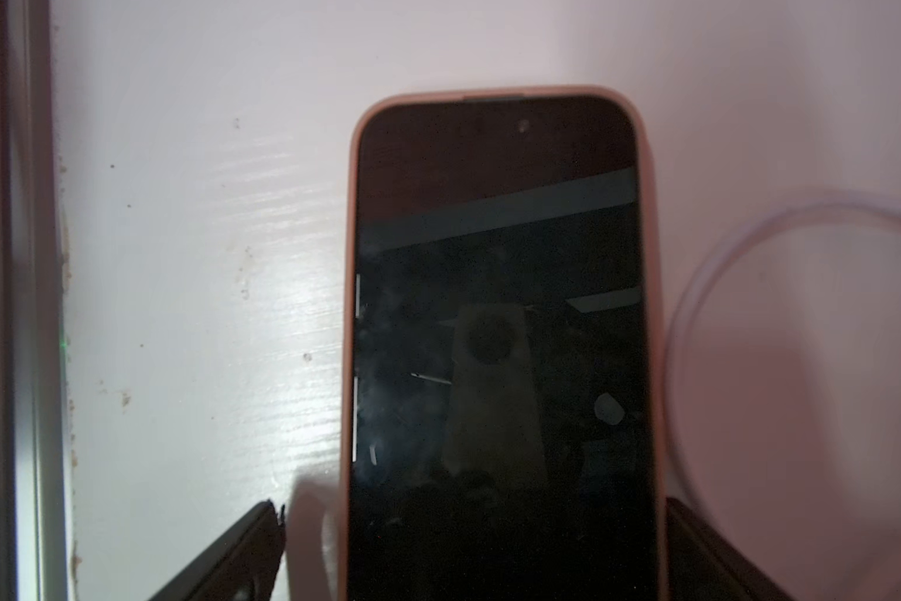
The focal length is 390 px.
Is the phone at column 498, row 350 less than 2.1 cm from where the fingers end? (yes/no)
No
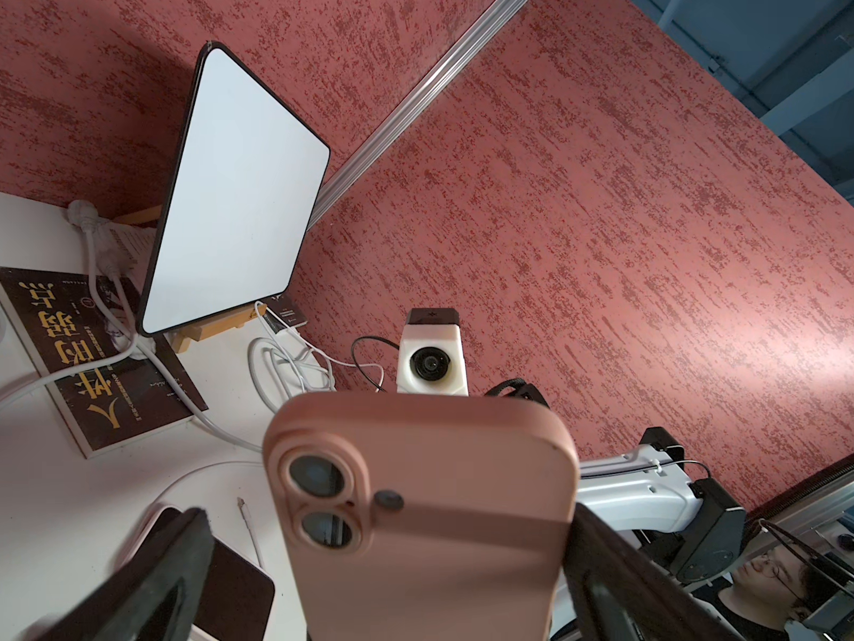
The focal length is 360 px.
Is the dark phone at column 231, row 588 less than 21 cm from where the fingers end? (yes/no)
No
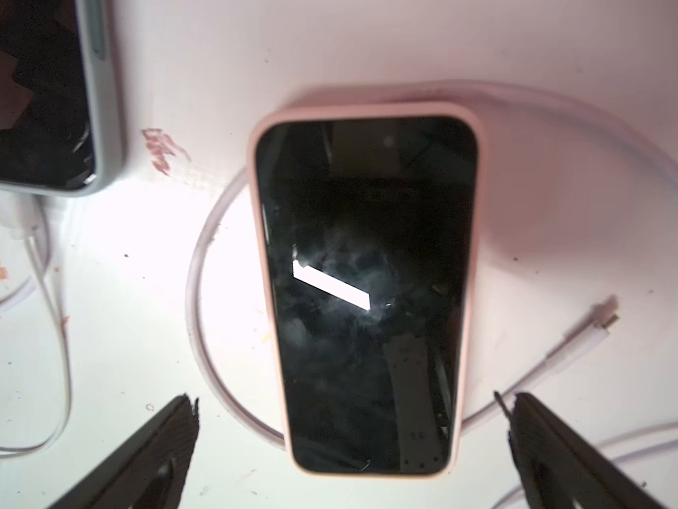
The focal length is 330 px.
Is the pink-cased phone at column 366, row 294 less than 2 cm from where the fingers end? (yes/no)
No
